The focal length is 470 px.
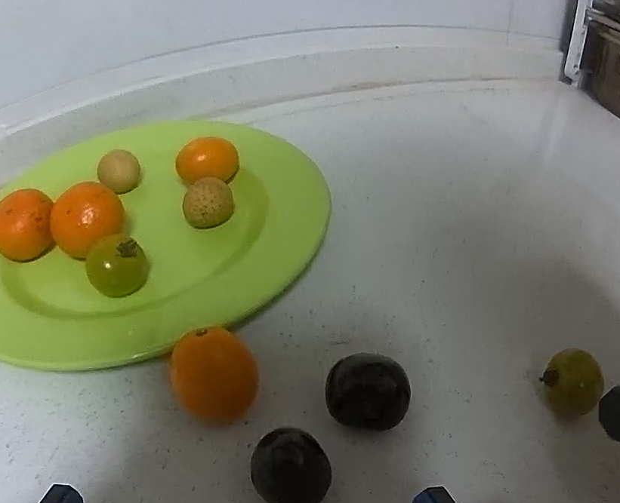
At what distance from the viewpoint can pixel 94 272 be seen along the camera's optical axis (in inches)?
7.44

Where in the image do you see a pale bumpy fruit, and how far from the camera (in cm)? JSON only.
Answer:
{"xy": [208, 203], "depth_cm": 23.2}

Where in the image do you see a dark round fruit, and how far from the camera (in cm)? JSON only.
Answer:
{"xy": [291, 467], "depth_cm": 12.6}

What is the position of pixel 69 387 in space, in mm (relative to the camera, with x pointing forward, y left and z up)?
(168, 100, -54)

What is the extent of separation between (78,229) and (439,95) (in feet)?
1.21

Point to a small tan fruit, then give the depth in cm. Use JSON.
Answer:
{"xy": [119, 170], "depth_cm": 26.3}

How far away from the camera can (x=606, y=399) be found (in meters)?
0.13

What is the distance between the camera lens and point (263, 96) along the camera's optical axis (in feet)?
1.26

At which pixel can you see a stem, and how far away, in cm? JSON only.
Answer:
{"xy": [127, 246], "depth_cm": 19.6}

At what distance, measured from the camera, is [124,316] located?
0.609 ft

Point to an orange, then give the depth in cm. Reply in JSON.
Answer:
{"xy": [215, 373], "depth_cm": 14.6}

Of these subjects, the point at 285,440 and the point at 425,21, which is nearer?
the point at 285,440

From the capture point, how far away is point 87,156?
0.29m

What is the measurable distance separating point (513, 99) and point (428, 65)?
102 mm

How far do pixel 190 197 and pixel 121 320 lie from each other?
78mm

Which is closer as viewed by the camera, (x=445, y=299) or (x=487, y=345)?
(x=487, y=345)

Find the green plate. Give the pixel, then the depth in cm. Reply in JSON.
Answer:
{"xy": [291, 247], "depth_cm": 21.2}

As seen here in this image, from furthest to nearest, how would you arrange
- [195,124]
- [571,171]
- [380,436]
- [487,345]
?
[571,171]
[195,124]
[487,345]
[380,436]

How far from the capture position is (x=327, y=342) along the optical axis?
0.629ft

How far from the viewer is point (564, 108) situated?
482 mm

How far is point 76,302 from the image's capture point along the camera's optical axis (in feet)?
0.65

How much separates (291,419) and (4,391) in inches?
5.03

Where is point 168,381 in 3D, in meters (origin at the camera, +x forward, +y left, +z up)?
(0.173, 0.057, -0.051)
